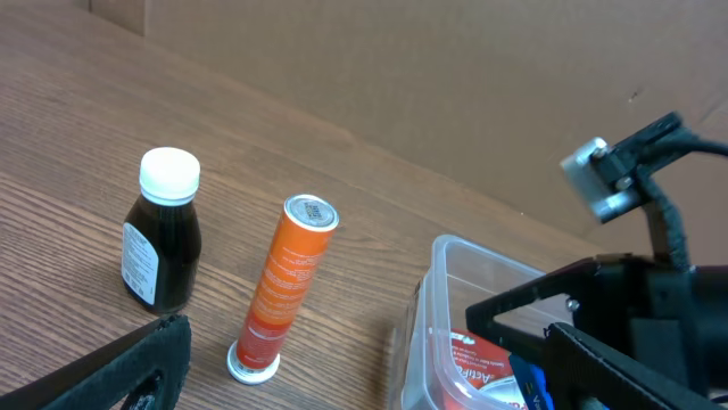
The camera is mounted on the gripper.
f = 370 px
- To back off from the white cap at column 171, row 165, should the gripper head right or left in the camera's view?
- Right
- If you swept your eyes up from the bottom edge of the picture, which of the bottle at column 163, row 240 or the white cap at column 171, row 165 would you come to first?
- The bottle
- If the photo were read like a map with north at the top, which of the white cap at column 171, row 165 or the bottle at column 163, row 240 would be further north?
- The white cap
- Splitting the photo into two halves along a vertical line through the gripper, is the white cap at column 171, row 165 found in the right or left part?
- Left
